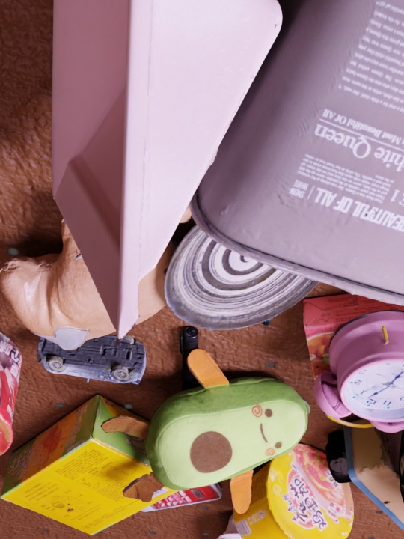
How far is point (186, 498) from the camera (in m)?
0.995
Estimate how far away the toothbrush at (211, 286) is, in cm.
69.4
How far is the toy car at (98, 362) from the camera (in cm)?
76.2
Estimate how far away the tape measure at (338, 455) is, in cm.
88.9
